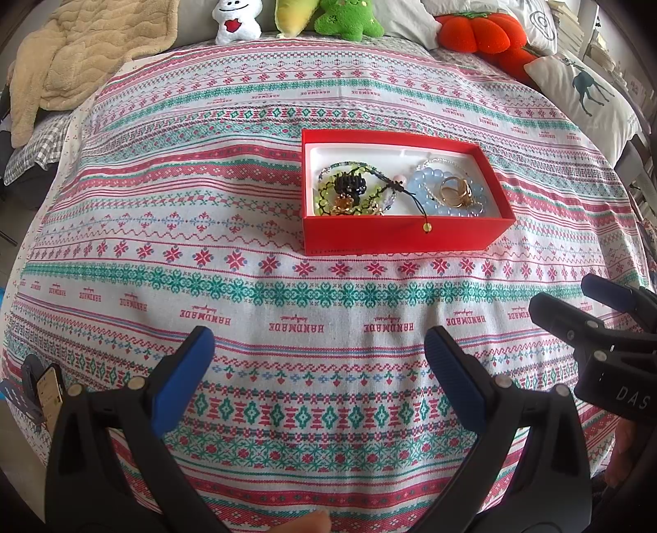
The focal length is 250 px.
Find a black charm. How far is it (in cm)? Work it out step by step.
Position in the image: (350, 184)
Edge pixels: (338, 174), (364, 193)
Apparent size = sqrt((364 - 338)**2 + (193 - 174)**2) = 32 px
Real size ~ 2.4 cm
Depth = focal length * real size / apparent size = 250 * 2.4 / 32 = 18.8 cm
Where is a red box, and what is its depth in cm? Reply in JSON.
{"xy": [366, 234], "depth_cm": 18.0}
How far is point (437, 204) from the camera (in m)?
0.186
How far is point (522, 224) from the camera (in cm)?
21.6
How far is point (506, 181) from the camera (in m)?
0.246
